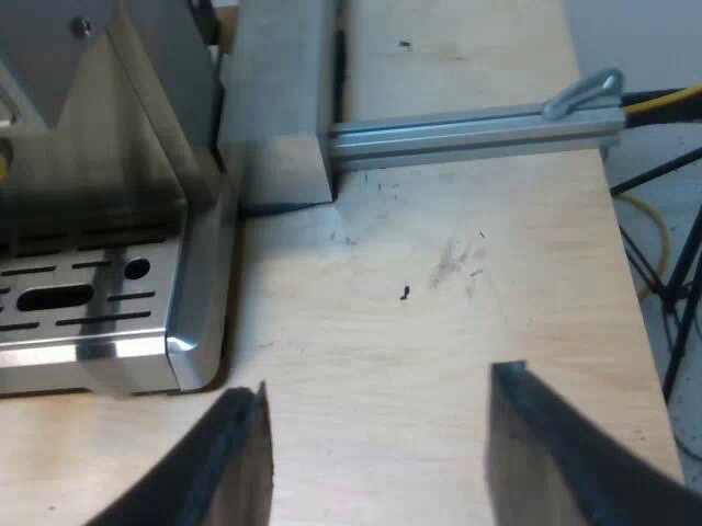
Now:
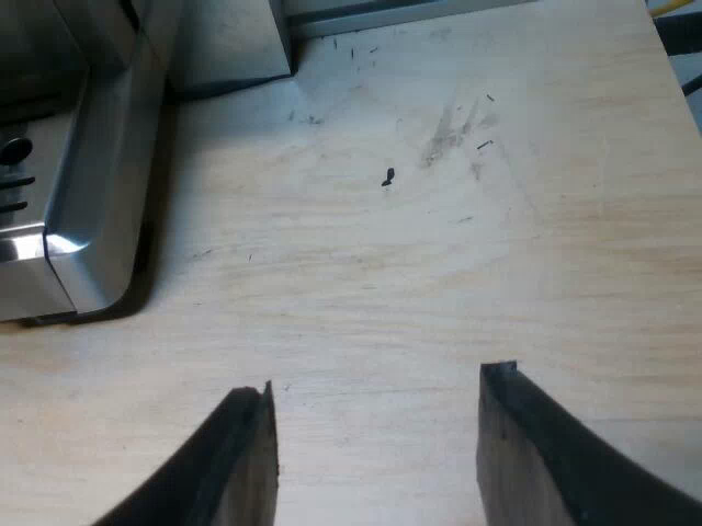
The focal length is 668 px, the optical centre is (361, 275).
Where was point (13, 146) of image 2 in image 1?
[135, 264]
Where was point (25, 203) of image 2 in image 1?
[149, 312]
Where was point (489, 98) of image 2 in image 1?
[481, 234]
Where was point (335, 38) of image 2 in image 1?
[366, 173]
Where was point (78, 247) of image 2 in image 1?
[189, 346]
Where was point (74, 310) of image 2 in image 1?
[178, 388]
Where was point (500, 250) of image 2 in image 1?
[484, 357]
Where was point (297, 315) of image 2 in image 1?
[337, 397]
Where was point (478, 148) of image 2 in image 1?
[472, 275]
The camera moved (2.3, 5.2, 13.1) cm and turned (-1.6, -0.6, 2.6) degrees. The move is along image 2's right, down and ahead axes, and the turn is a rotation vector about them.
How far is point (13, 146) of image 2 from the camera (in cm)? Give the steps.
Match in image 1: (135, 264)
Lens distortion: small
Without the rotation = (135, 264) rotated by (1.6, 0.6, -2.6) degrees = (142, 255)
Shift in x = 142 - 13 = 129 px
Pixels from centre = 142 - 361 = -219 px
Depth = (focal length · move right - pixels from centre · move ahead) / shift = (668 · 2.3 - (-219) · 13.1) / 129 = (1536.4 - (-2868.9)) / 129 = 4405.3 / 129 = 34.1 cm
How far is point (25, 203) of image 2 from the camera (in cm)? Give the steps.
Match in image 1: (149, 312)
Lens distortion: small
Without the rotation = (149, 312) rotated by (1.6, 0.6, -2.6) degrees = (158, 303)
Shift in x = 158 - 25 = 133 px
Pixels from centre = 158 - 361 = -203 px
Depth = (focal length · move right - pixels from centre · move ahead) / shift = (668 · 2.3 - (-203) · 13.1) / 133 = (1536.4 - (-2659.3)) / 133 = 4195.7 / 133 = 31.5 cm
